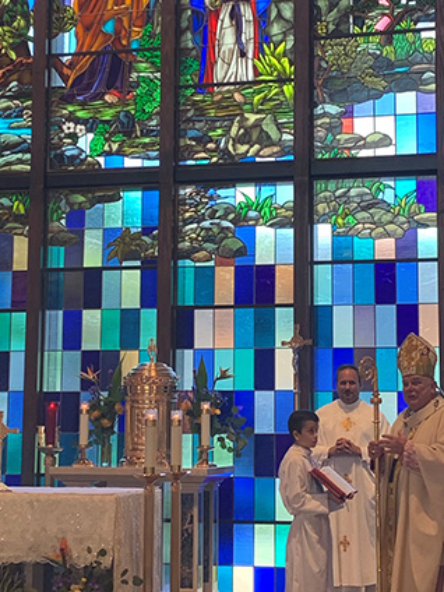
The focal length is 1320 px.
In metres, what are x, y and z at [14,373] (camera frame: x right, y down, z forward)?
(-1.80, 0.67, 11.51)

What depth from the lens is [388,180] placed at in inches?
432

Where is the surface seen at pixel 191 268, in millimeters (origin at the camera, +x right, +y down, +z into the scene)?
(-258, -234, 11315)

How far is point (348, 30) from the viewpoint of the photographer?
1124 cm

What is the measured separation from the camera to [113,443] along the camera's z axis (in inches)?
444

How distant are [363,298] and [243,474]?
1.75 meters

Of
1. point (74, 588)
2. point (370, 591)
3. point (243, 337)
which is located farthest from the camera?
point (243, 337)

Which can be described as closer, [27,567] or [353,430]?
[27,567]

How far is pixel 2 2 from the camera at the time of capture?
1205 centimetres

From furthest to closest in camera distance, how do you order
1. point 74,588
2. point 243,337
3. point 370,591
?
point 243,337, point 370,591, point 74,588

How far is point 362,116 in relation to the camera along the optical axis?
11.1 meters

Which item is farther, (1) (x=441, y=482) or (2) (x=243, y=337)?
(2) (x=243, y=337)

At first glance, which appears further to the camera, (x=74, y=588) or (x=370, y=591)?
(x=370, y=591)

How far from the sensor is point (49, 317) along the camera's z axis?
37.8ft

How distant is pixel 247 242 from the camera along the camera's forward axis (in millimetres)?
11192

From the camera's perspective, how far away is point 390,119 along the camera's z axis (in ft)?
36.2

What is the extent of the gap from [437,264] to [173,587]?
4.29m

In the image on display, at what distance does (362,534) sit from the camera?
371 inches

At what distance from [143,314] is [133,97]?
196 centimetres

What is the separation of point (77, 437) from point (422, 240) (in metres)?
3.33

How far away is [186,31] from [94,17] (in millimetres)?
893

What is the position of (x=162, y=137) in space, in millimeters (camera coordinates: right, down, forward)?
(-513, -1369, 11343)

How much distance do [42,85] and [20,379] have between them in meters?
2.61
